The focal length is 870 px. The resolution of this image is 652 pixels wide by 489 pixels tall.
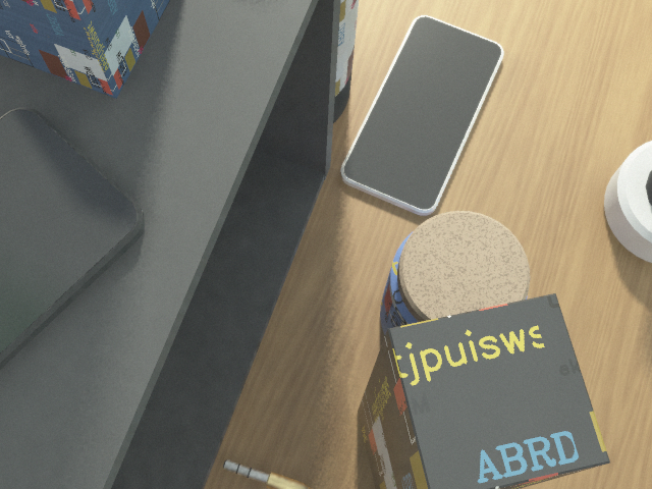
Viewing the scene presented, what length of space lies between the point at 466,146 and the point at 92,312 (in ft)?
1.221

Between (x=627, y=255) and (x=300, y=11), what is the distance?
0.339 meters

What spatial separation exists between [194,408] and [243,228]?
0.125 metres

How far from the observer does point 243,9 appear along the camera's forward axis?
36.4 centimetres

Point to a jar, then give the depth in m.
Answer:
[453, 269], 0.488 m

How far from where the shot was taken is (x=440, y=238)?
19.46 inches

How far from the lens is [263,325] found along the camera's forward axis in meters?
0.568

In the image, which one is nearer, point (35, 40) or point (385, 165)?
point (35, 40)

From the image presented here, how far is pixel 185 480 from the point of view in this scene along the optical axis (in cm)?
53.4

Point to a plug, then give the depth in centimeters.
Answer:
(264,477), 53.9 centimeters

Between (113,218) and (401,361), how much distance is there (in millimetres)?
125

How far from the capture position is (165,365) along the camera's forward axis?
1.830 feet

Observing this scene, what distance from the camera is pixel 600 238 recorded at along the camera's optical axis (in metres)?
0.605

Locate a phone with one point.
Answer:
[422, 115]

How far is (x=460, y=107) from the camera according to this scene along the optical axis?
62.8 centimetres

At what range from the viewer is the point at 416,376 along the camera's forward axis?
344 mm

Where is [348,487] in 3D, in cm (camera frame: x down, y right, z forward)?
(15.3, 1.4, 54.6)

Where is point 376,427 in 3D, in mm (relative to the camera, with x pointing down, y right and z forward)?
(98, 27, 467)
